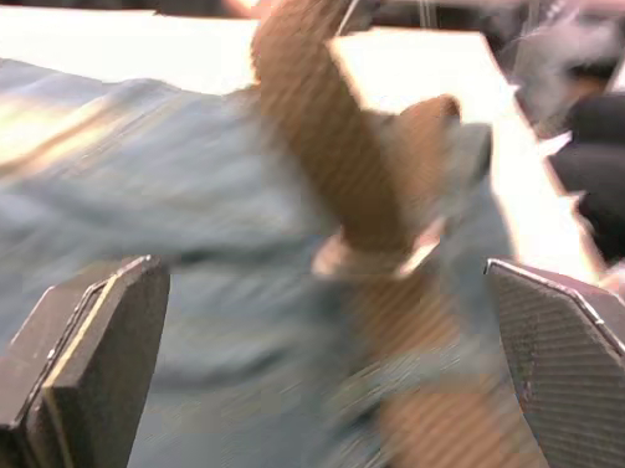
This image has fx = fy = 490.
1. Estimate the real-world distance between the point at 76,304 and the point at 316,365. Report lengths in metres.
~0.13 m.
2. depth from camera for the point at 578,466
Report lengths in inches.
~3 in.
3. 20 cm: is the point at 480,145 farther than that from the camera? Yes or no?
Yes.
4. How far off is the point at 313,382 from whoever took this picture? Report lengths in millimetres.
~178 mm.
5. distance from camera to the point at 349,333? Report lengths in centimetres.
~20 cm.
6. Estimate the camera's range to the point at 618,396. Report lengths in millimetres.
~65 mm.
